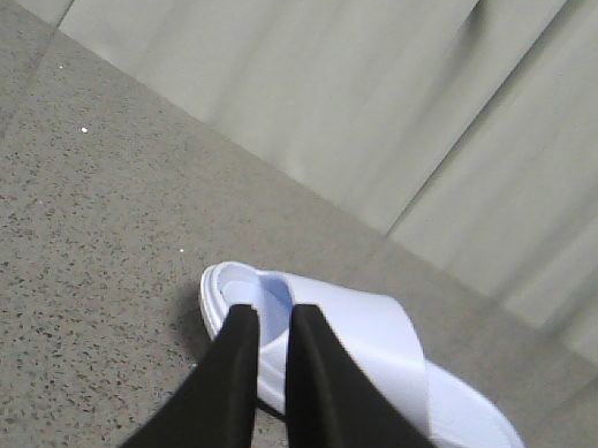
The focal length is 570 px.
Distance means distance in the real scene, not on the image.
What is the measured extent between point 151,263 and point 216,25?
1.088 ft

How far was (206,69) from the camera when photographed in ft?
1.961

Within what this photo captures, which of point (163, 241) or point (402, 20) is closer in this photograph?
point (163, 241)

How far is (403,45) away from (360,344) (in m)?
0.399

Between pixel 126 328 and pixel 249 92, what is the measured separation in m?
0.387

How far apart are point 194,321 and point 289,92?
1.187 ft

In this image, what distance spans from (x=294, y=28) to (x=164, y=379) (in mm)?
427

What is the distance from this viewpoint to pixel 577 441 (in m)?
0.548

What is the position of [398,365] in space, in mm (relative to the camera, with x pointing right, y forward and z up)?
(52, 311, -75)

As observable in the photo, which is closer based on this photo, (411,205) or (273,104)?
(273,104)

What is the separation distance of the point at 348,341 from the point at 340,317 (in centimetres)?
1.8

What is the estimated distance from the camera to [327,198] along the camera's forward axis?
677 mm

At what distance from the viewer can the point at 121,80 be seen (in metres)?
0.564

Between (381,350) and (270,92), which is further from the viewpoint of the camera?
(270,92)

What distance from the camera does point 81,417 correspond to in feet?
0.743

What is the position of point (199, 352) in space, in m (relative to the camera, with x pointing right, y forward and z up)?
(-0.052, 0.303, -0.067)

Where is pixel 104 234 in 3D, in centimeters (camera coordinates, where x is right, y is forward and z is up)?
(-11.5, 33.3, -0.6)

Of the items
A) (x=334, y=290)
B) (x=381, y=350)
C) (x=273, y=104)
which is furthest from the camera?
(x=273, y=104)

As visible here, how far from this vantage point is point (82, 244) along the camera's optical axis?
313 millimetres

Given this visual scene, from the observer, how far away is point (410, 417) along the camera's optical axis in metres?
0.314

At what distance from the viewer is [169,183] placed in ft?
1.457

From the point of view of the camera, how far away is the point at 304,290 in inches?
13.01

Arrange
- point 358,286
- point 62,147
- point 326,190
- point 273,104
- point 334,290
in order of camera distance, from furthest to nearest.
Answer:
point 326,190
point 273,104
point 358,286
point 62,147
point 334,290
